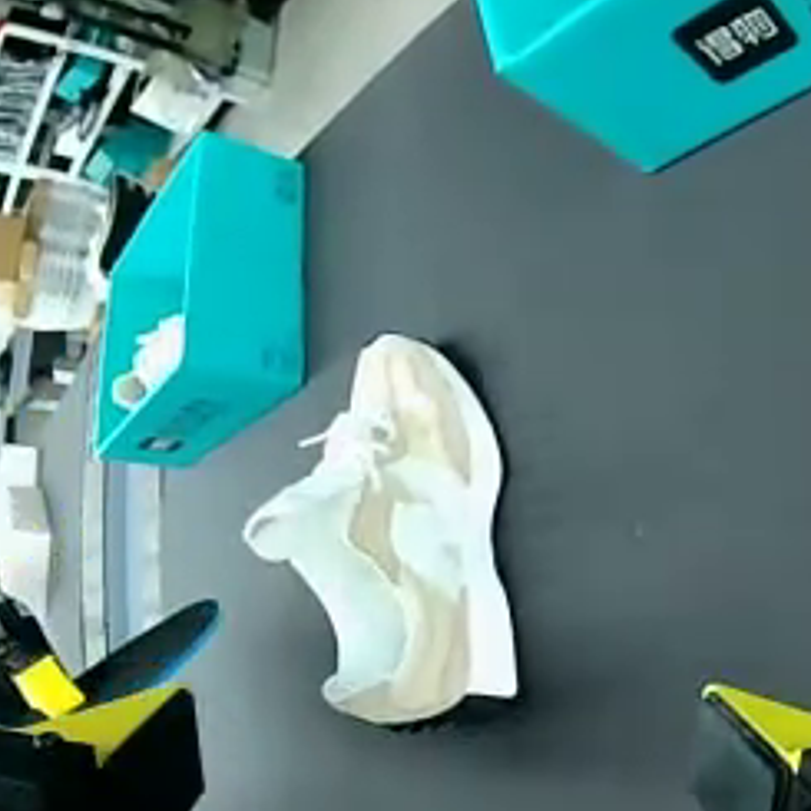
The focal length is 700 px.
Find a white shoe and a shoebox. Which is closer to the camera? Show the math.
White shoe: pixel (385, 531), depth ≈ 42.9 cm
Shoebox: pixel (210, 259), depth ≈ 67.1 cm
Compare the depths: 42.9 < 67.1
Closer to the camera: white shoe
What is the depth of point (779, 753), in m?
0.074
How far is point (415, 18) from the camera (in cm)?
215.6
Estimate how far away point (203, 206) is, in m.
0.681
